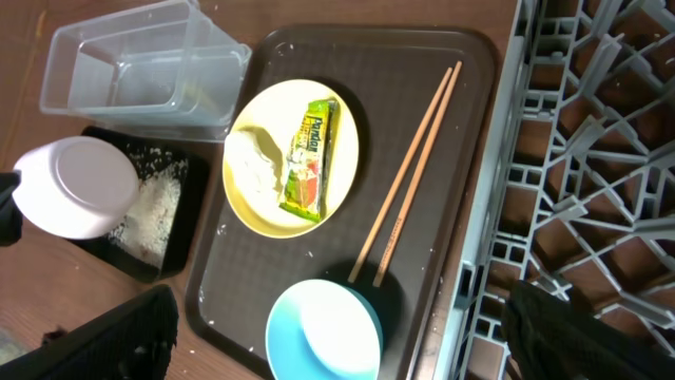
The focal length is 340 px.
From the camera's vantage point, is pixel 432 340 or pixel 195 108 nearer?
pixel 432 340

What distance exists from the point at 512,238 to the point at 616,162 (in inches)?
3.86

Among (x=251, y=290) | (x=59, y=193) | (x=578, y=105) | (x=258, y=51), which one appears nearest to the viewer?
(x=578, y=105)

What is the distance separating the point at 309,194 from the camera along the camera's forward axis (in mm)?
382

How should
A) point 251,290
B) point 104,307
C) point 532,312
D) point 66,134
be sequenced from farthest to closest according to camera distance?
1. point 66,134
2. point 104,307
3. point 251,290
4. point 532,312

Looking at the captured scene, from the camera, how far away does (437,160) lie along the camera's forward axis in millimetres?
336

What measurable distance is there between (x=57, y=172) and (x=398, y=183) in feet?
1.12

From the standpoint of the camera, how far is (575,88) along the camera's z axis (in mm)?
285

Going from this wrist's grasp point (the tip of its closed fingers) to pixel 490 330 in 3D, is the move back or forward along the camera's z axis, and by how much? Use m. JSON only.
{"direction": "forward", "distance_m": 0.191}

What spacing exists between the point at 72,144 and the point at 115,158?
42 millimetres

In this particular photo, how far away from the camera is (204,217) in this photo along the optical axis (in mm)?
462

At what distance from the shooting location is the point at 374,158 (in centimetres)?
36.5

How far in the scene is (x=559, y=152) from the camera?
0.28 m

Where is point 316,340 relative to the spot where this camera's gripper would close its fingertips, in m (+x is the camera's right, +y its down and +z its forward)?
(-0.018, 0.126, 0.267)

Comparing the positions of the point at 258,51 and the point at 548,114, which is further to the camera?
the point at 258,51

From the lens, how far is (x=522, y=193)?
296 mm

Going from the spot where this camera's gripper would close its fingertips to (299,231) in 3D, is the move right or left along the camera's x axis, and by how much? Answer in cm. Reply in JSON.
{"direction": "left", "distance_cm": 3.9}

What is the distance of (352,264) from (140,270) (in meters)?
0.33

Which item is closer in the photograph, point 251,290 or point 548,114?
point 548,114

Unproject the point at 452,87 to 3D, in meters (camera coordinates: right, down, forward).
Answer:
(0.117, -0.100, 0.337)

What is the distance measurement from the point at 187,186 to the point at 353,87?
9.82 inches

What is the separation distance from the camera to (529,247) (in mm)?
281

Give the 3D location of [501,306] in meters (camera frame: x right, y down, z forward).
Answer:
(0.143, 0.101, 0.291)

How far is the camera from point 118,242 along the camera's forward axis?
0.53 meters

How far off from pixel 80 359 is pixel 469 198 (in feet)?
1.02

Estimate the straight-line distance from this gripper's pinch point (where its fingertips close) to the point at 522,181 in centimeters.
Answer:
25.7

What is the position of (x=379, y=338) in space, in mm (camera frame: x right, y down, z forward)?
(40, 133, 303)
